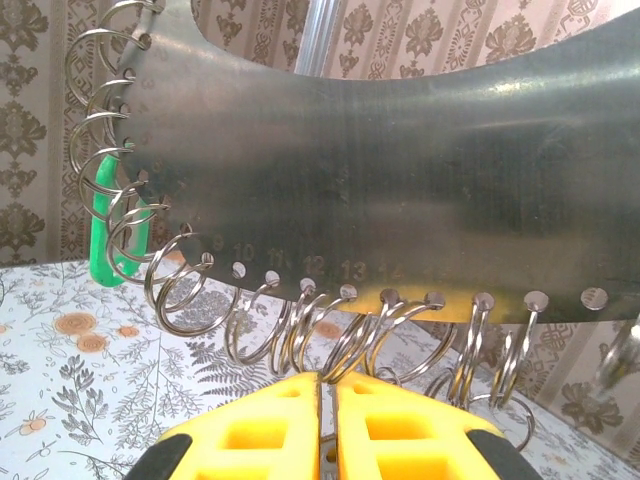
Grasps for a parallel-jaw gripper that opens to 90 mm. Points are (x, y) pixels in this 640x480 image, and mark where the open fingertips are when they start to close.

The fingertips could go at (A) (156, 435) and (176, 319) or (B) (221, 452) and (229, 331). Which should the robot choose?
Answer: B

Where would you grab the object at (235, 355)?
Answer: [[192, 395], [263, 382]]

